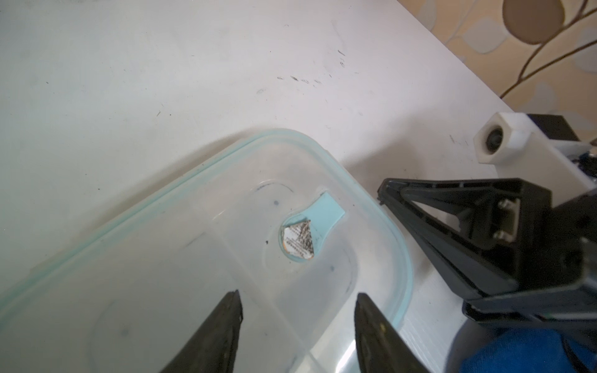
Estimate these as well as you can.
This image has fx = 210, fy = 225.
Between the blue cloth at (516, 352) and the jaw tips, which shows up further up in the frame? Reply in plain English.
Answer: The jaw tips are further up in the frame.
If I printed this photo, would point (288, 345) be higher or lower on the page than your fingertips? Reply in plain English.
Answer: In the photo, point (288, 345) appears lower than the fingertips.
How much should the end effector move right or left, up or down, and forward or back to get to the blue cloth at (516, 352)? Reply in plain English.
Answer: Using the gripper's own axes, the move from the fingertips to the blue cloth at (516, 352) is 17.0cm right, 9.3cm down and 2.7cm forward.
